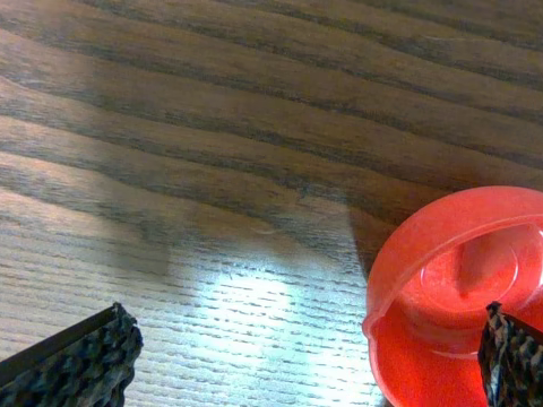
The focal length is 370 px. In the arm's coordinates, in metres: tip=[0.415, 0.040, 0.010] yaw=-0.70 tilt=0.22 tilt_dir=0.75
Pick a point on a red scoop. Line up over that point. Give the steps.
Red scoop: at (499, 244)
Where the gripper would land: (308, 297)
Gap right in the image ≈ 0.053 m
Gap up in the image ≈ 0.020 m
Image right, in the arm's axes = (cos(yaw), sin(yaw)) = (cos(-0.70), sin(-0.70)) = (0.765, -0.644)
Image up, in the arm's axes = (-sin(yaw), cos(yaw)) = (0.644, 0.765)
Move = gap right × image right + gap up × image up = 0.053 × (0.765, -0.644) + 0.020 × (0.644, 0.765) = (0.053, -0.019) m
Target = tip + move = (0.415, 0.040) + (0.053, -0.019) = (0.468, 0.021) m
Length of the move = √(0.053² + (-0.019)²) = 0.056 m
Lined up before the move (within 0.02 m)? 0.056 ≥ 0.02, so no
